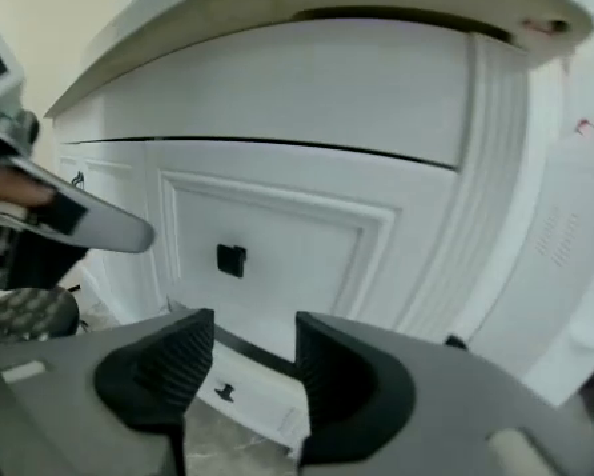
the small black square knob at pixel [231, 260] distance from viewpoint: 18 cm.
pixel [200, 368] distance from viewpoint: 10 cm.
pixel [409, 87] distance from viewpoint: 10 cm.
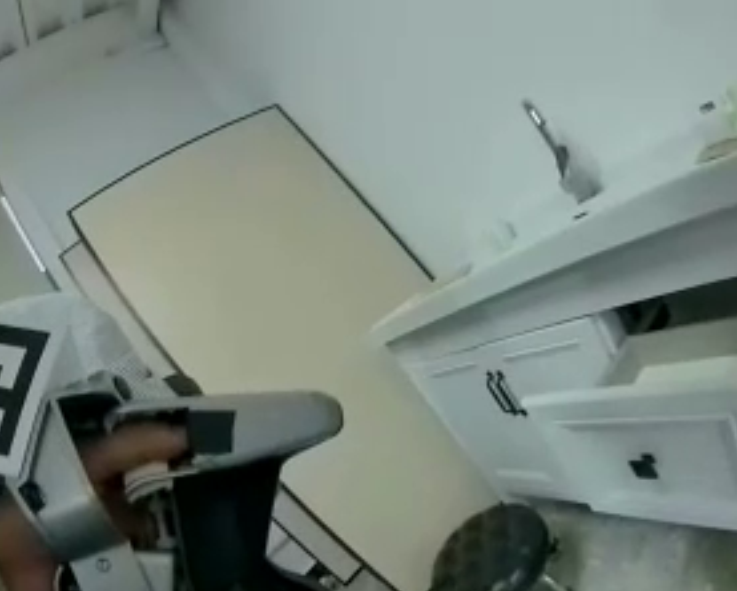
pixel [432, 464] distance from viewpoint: 124 cm.
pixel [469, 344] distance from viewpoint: 83 cm.
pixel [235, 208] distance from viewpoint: 152 cm.
